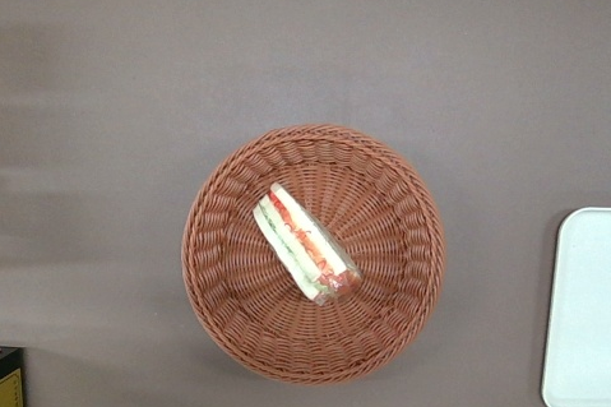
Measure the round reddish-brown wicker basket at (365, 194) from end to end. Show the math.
Real size: about 29.0 cm
Opposite edges: (183, 254), (444, 254)
Apparent size = 444 - 183 = 261 px
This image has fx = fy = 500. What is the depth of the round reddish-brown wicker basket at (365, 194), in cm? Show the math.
Depth = focal length * real size / apparent size = 500 * 29.0 / 261 = 55.6 cm
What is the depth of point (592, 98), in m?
0.573
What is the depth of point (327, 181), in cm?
57.8
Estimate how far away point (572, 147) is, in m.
0.583
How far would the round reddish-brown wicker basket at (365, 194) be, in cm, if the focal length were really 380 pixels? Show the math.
Depth = focal length * real size / apparent size = 380 * 29.0 / 261 = 42.2 cm
